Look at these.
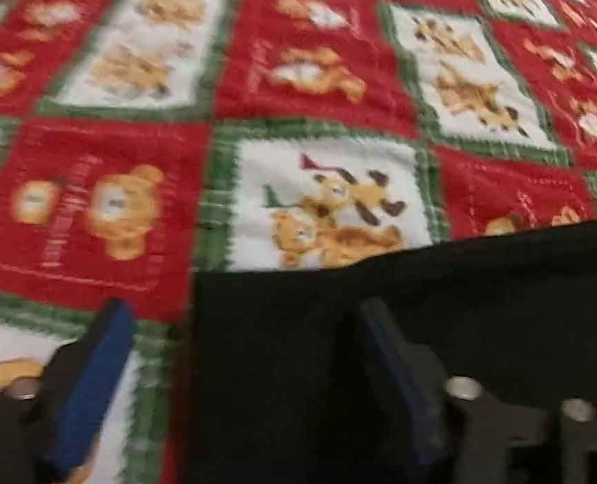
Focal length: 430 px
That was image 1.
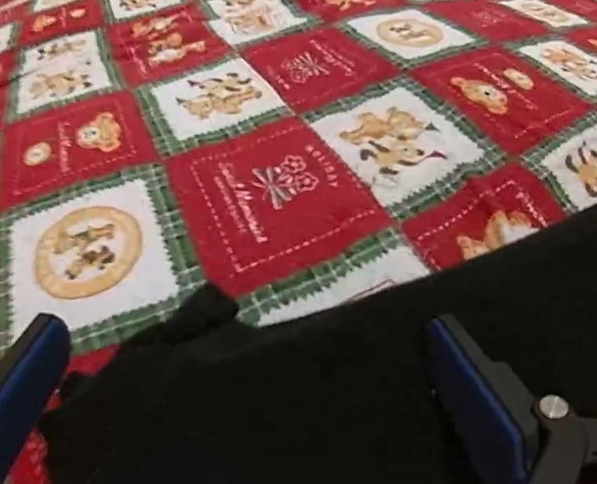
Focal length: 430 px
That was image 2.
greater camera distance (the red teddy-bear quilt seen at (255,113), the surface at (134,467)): the red teddy-bear quilt seen at (255,113)
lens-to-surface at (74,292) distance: 155mm
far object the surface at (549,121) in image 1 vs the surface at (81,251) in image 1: the surface at (549,121) in image 1
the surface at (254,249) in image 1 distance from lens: 145mm
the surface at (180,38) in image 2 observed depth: 316mm
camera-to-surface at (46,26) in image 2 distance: 347mm
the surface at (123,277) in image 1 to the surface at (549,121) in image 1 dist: 235mm
